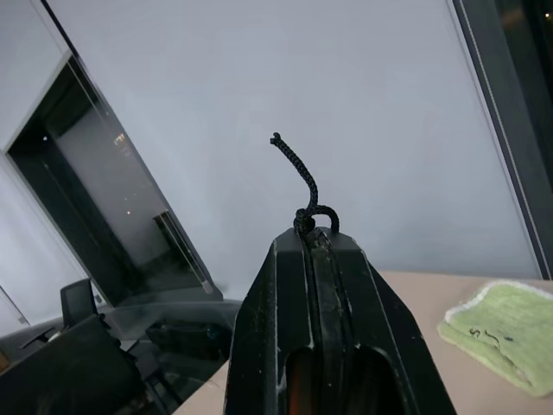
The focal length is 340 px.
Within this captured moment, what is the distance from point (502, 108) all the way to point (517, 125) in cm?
3.6

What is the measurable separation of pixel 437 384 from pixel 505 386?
43.6 centimetres

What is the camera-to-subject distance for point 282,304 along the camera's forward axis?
0.211 ft

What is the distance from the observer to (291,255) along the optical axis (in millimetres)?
77

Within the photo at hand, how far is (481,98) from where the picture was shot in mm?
530

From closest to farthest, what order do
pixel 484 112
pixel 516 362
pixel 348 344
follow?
pixel 348 344 < pixel 516 362 < pixel 484 112

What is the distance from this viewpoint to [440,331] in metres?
0.45

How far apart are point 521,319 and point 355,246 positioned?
0.41 metres

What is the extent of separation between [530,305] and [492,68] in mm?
351

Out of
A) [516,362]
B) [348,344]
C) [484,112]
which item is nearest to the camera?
[348,344]

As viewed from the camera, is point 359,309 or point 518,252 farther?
point 518,252

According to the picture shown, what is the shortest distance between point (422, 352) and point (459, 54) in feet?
1.94

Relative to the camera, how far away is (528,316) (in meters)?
0.38

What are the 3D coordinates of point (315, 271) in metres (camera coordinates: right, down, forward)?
(0.010, 0.014, 0.073)

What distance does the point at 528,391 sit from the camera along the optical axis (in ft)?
1.10

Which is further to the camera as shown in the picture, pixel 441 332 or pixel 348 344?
pixel 441 332

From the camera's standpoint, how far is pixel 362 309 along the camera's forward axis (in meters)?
0.06

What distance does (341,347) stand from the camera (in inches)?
2.36

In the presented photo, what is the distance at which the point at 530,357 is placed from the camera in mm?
339

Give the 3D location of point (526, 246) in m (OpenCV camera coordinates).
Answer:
(0.443, 0.069, 0.581)

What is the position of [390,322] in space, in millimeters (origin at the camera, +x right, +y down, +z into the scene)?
(22, 21, 63)

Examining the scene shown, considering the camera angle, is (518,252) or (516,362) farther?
(518,252)

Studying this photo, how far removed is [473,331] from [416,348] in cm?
41.9
